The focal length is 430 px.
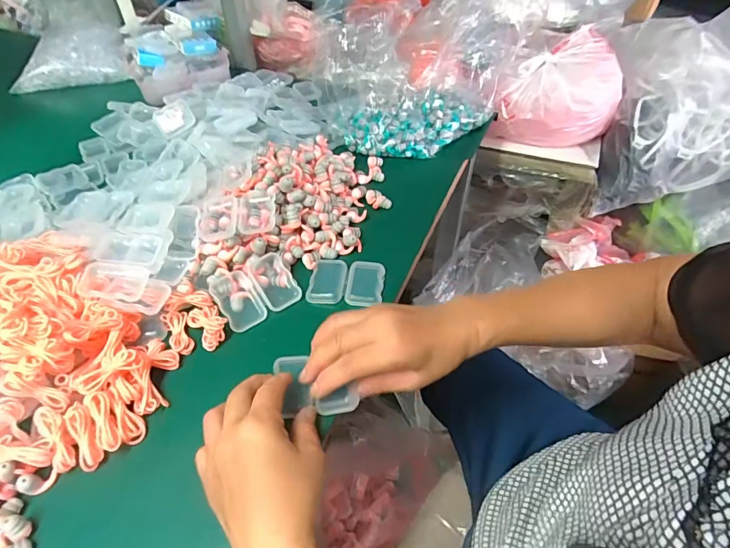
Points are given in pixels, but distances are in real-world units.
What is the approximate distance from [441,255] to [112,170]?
2.008 feet

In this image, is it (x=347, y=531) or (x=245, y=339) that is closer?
(x=245, y=339)

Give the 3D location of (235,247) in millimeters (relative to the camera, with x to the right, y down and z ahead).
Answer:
(-131, -27, 427)

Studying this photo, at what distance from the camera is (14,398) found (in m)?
0.307

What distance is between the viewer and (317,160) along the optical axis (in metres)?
0.552

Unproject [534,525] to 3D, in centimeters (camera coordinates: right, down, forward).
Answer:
(12.9, 19.1, 33.0)

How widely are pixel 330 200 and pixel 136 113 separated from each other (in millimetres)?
386

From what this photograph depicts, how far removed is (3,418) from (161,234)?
0.638 ft

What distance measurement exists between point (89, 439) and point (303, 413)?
0.163 meters

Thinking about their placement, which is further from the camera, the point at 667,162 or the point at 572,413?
the point at 667,162

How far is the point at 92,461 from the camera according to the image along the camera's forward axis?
30.9 centimetres

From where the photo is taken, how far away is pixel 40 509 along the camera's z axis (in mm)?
297

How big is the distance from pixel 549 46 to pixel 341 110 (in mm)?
380

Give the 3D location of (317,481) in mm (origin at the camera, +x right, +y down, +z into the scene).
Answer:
(-30, 130, 267)

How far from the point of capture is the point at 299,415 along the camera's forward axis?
0.322 metres

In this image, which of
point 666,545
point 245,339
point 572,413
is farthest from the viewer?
point 572,413

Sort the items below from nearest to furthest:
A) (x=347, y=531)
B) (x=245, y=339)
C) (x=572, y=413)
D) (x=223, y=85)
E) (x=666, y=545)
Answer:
1. (x=666, y=545)
2. (x=245, y=339)
3. (x=572, y=413)
4. (x=223, y=85)
5. (x=347, y=531)

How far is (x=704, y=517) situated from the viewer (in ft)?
0.674

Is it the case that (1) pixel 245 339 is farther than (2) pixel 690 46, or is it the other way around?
(2) pixel 690 46

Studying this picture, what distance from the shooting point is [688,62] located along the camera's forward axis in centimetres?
71.9

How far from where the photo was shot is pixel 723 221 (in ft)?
2.470

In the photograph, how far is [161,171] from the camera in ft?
1.667

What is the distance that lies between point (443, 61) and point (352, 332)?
0.478m
